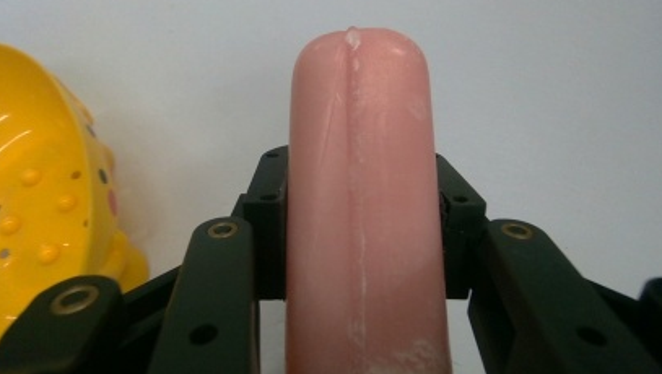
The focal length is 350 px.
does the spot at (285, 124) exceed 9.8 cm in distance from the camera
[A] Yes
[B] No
A
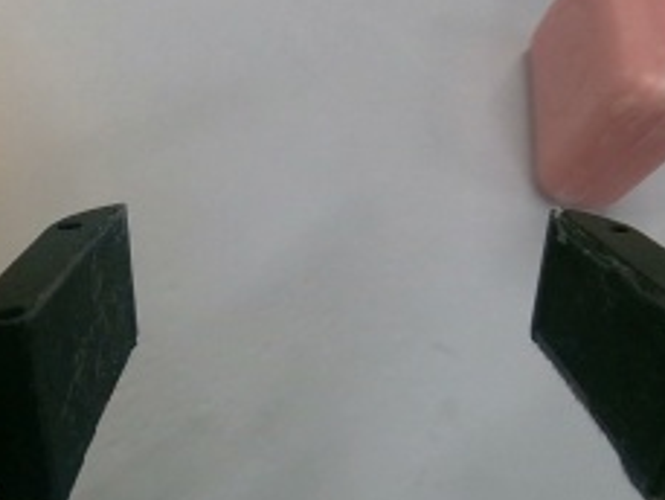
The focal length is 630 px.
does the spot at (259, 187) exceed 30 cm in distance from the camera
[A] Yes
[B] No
B
